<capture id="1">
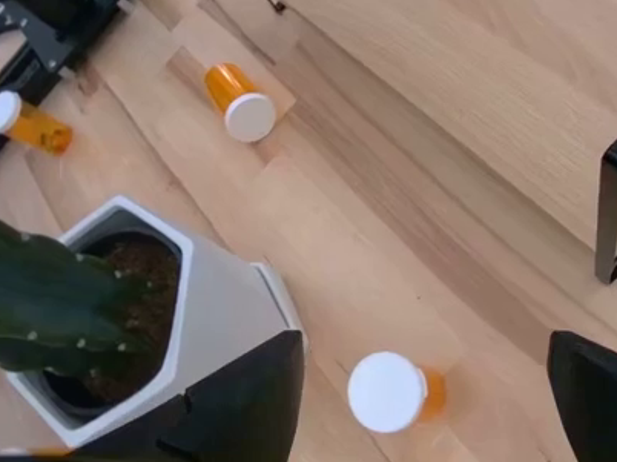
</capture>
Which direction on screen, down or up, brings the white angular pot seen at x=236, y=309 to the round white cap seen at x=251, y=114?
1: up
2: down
1: up
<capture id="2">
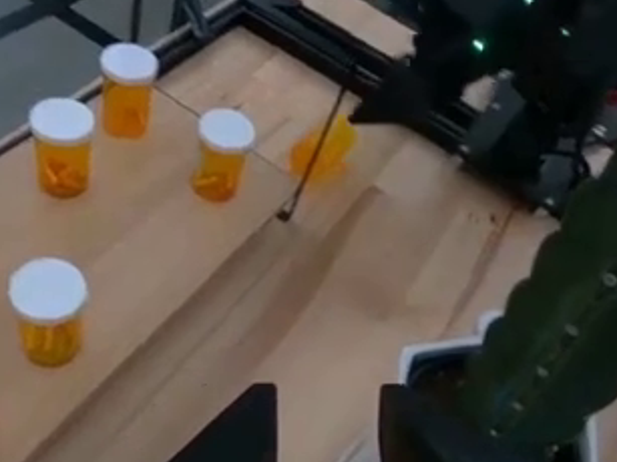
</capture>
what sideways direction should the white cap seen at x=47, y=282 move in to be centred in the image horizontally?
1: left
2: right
2: right
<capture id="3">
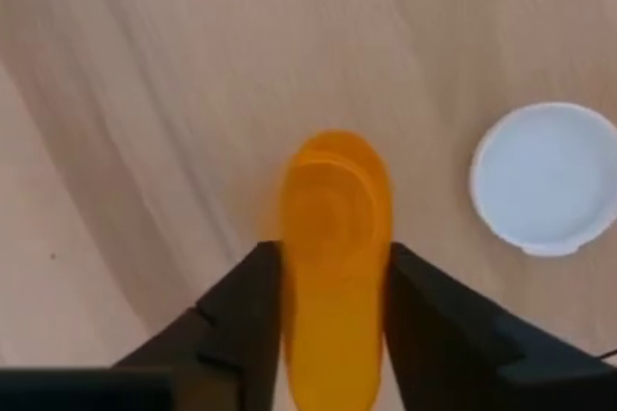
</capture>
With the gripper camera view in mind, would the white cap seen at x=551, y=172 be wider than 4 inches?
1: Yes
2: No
2: No
